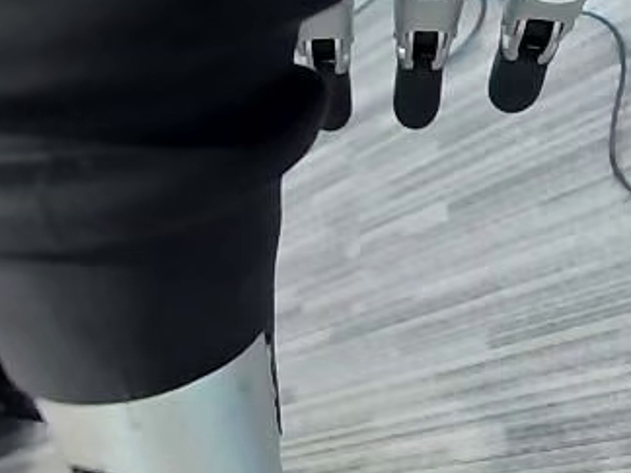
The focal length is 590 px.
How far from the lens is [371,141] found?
0.974m

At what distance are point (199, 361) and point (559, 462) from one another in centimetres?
63.2

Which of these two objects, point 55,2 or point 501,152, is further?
point 501,152

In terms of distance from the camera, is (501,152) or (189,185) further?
(501,152)

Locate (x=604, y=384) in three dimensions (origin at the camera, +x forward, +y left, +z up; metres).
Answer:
(0.595, -0.299, -0.153)

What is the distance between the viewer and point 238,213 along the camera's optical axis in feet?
0.179

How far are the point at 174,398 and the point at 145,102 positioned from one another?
0.032 meters

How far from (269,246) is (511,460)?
2.132 ft

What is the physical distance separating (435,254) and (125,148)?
0.780 metres

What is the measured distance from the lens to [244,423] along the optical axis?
0.226 feet

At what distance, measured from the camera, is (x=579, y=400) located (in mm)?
606

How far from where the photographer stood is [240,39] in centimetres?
4.6

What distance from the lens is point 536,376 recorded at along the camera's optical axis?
64.5cm

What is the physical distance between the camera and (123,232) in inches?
1.95

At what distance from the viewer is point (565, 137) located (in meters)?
0.740

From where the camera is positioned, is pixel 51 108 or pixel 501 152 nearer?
pixel 51 108

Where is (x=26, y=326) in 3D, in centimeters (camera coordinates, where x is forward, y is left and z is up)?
(5.6, 2.7, -0.8)

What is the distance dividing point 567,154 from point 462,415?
34.9 cm

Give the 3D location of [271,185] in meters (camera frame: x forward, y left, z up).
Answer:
(0.058, 0.004, 0.005)

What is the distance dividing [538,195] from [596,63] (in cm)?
19.5

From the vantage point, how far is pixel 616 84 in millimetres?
718
